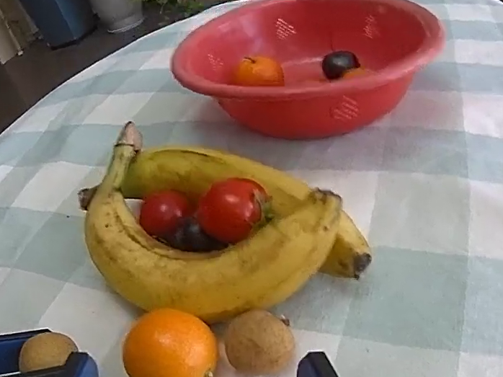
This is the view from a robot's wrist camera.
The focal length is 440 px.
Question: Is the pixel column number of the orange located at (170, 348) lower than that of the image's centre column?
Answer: yes

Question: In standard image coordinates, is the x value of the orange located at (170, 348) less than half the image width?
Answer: yes

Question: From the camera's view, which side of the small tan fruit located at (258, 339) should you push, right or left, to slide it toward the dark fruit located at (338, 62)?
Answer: left

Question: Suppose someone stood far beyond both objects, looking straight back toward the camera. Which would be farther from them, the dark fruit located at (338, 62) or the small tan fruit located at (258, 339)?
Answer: the small tan fruit

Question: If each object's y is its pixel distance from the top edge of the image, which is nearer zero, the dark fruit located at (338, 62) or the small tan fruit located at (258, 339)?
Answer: the dark fruit

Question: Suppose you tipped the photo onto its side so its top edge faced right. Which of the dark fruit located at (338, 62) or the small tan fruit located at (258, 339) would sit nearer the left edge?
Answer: the small tan fruit

